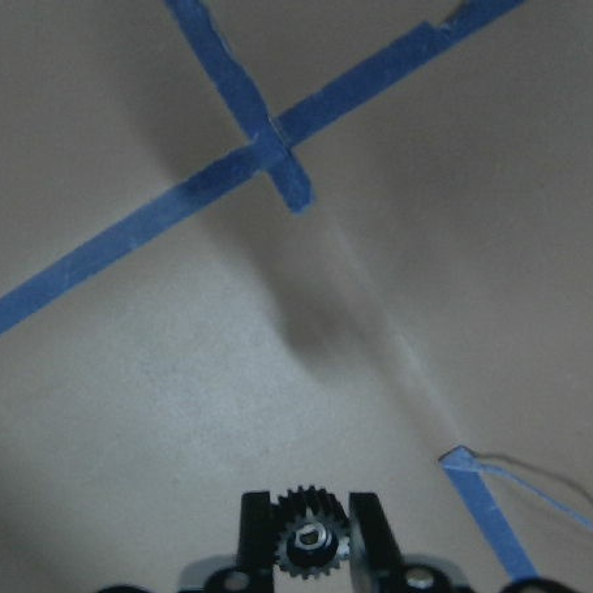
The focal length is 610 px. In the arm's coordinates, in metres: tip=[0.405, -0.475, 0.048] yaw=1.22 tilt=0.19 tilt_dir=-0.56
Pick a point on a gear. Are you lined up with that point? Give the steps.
Gear: pixel (312, 521)
Going straight down, the gripper lands at: (309, 531)
Gap right in the picture ≈ 0.000 m
Gap up in the picture ≈ 0.005 m
Picture right, in the arm's axes = (cos(yaw), sin(yaw)) = (cos(1.22), sin(1.22)) = (0.344, 0.939)
Picture up, in the arm's axes = (-sin(yaw), cos(yaw)) = (-0.939, 0.344)
Move = gap right * picture right + gap up * picture up = 0.000 * (0.344, 0.939) + 0.005 * (-0.939, 0.344) = (-0.005, 0.002) m
Target = tip + move = (0.405, -0.475) + (-0.005, 0.002) = (0.400, -0.473) m
Distance to move = sqrt((-0.005)^2 + 0.002^2) = 0.005 m
Lined up (within 0.02 m)? 0.005 < 0.02, so yes
